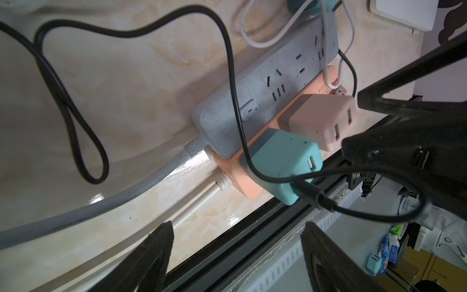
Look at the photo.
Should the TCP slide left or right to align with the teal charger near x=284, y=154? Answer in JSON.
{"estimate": "right"}
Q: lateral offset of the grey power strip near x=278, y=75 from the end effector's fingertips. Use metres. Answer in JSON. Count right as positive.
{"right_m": 0.038}
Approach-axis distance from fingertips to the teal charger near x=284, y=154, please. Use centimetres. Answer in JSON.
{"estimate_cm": 3.3}
